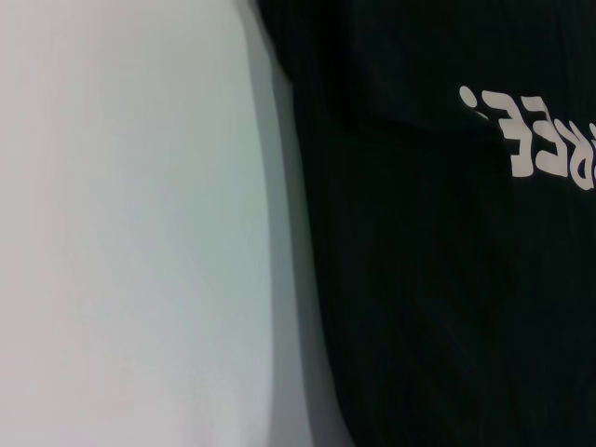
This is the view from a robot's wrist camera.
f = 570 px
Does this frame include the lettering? yes
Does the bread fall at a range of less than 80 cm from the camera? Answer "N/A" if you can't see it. N/A
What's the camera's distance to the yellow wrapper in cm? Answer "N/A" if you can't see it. N/A
